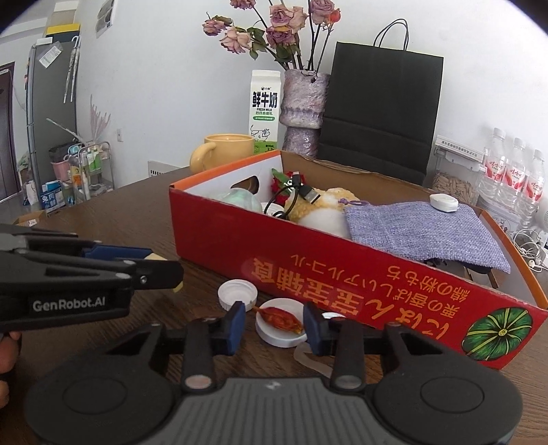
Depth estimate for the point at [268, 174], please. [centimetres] Looks like 35.0 cm.
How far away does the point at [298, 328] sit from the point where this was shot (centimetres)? Approximately 15.6 cm.
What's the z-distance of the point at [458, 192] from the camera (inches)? It's about 16.4 in away.
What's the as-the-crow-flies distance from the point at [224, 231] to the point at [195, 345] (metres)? Close to 0.125 m.
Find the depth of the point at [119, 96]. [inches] Around 44.9 in.
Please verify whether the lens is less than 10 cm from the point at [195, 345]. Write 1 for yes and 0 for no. 1
